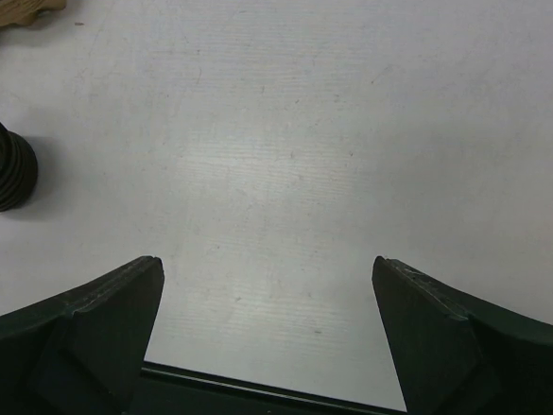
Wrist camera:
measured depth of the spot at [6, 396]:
0.066 m
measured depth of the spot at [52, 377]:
0.080 m
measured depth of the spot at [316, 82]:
0.349 m
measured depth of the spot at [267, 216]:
0.352 m
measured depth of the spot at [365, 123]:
0.339 m
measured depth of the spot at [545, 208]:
0.311 m
